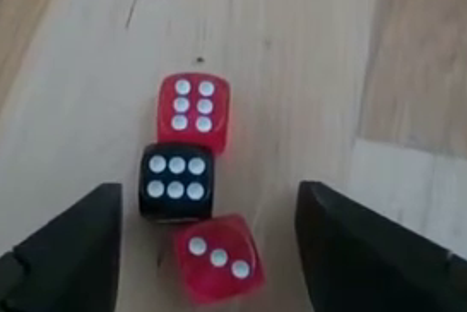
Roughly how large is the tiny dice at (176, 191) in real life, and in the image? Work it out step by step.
Real span ≈ 1.5 cm
Endpoints: (176, 143), (176, 222)
Span in the image = 222 − 143 = 79 px
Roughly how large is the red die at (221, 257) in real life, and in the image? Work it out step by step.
Real span ≈ 1.4 cm
Endpoints: (179, 270), (255, 248)
Span in the image = √((255 − 179)² + (270 − 248)²) = 79 px
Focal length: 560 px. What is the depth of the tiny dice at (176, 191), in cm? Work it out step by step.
Distance = focal length × real span ÷ span in the image = 560 × 1.5 ÷ 79 = 10.6 cm
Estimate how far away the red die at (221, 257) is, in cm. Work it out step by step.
Distance = focal length × real span ÷ span in the image = 560 × 1.4 ÷ 79 = 9.9 cm
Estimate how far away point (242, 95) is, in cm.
12.0
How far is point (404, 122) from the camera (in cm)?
11.5
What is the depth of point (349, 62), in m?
0.120
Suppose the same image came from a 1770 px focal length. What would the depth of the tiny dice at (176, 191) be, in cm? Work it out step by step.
Distance = focal length × real span ÷ span in the image = 1770 × 1.5 ÷ 79 = 33.6 cm
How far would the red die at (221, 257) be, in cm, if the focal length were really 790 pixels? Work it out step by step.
Distance = focal length × real span ÷ span in the image = 790 × 1.4 ÷ 79 = 14.0 cm
